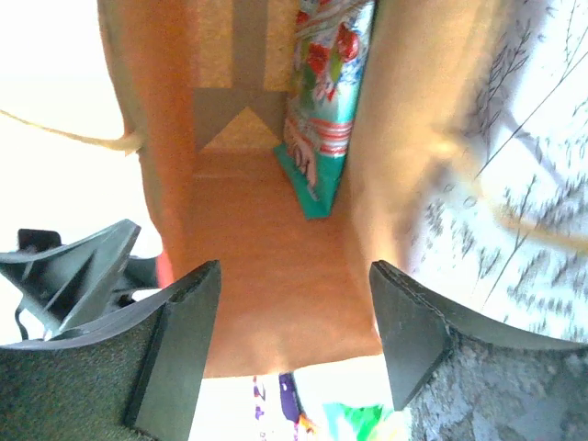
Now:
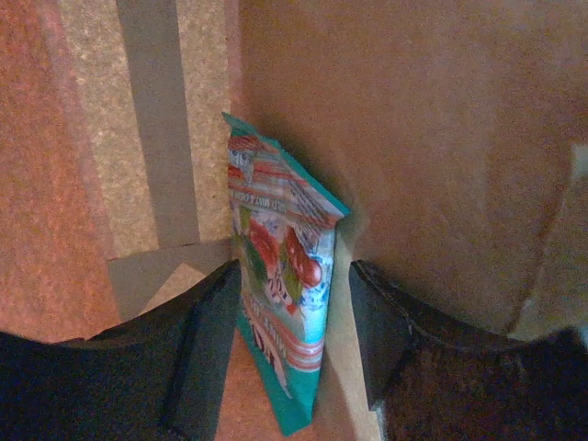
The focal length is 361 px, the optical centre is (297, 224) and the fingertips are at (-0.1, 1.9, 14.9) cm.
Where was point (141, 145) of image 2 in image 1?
out of view
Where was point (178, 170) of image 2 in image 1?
[256, 18]
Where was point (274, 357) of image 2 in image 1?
[309, 161]
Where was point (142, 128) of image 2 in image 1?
out of view
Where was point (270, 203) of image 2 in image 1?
[328, 23]
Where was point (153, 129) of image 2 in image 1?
out of view
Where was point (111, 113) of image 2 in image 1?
out of view
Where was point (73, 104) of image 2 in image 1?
out of view
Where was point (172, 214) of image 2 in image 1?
[245, 57]
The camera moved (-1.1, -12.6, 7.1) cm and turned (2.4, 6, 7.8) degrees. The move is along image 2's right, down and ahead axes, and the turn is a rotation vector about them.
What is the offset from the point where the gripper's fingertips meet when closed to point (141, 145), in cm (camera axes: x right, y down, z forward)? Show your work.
Same point in image 1: out of view, so can't triangulate
Depth ≈ 23.4 cm
Right of the camera = (x - centre x) * depth / focal length = (141 - 297) * 23.4 / 361 = -10.1 cm
Down from the camera = (y - centre y) * depth / focal length = (145 - 224) * 23.4 / 361 = -5.1 cm
From the fingertips = (right, down, depth) - fingertips = (-10.1, -5.1, 23.4) - (-0.1, 1.9, 14.9) = (-10.0, -7.0, 8.5) cm
If I closed now, would that point be between the fingertips? no
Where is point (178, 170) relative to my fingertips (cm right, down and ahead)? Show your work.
Same point in image 1: (256, 18)
Lens distortion: small
Without the rotation = (256, 18) rotated by (-2.4, -6, -7.8) degrees = (192, 43)
Disparity in y = 43 - 170 = -127 px
Pixels from centre = 43 - 224 = -181 px
Depth = (focal length * move down - pixels from centre * move ahead) / disparity = (361 * (-12.6) - (-181) * 7.1) / (-127) = (-4548.6 - (-1285.1)) / (-127) = -3263.5 / (-127) = 25.7 cm
Right of the camera = (x - centre x) * depth / focal length = (178 - 297) * 25.7 / 361 = -8.5 cm
Down from the camera = (y - centre y) * depth / focal length = (170 - 224) * 25.7 / 361 = -3.8 cm
From the fingertips = (right, down, depth) - fingertips = (-8.5, -3.8, 25.7) - (-0.1, 1.9, 14.9) = (-8.4, -5.7, 10.8) cm
If I closed now, would that point be between the fingertips? no
